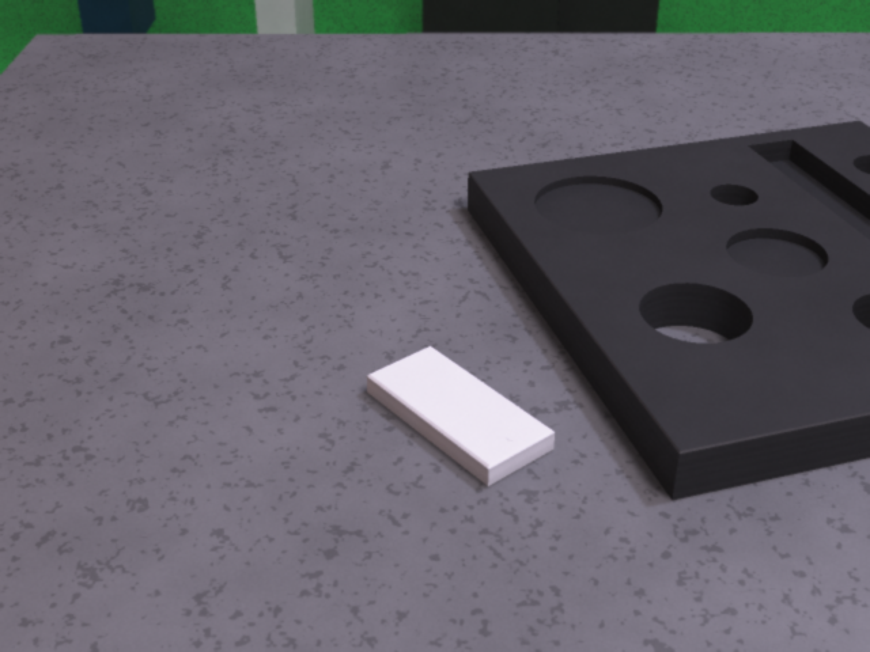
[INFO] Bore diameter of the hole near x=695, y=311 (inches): 1.5 inches
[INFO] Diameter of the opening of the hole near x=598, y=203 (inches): 2.0 inches
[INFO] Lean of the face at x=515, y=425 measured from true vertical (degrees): 90 degrees
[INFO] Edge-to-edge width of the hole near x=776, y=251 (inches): 1.5 inches
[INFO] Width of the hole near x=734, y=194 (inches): 0.8 inches
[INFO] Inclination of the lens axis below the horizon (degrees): 33 degrees
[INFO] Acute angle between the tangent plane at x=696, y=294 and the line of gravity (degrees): 0 degrees
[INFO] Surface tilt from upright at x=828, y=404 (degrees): 90 degrees
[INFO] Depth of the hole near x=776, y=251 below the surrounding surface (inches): 0.2 inches
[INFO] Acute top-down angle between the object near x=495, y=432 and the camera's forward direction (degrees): 39 degrees
